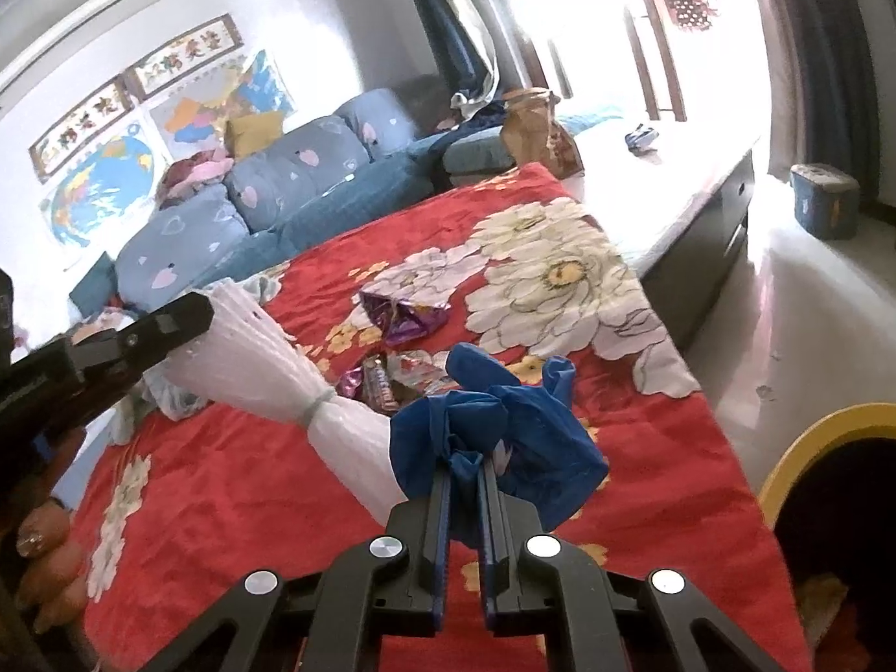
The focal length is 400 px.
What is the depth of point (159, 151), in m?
1.85
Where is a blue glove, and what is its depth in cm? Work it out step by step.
Location: (556, 468)
Edges: (404, 408), (600, 454)
Span in the image = √((600 - 404)² + (454 - 408)²) = 201 px
Real span ≈ 6.6 cm
Distance from the camera = focal length × real span / span in the image = 400 × 6.6 / 201 = 13.1 cm
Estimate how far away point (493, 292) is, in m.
0.35
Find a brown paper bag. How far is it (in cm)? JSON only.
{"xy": [531, 135], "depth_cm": 89.0}
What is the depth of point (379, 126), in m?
2.44
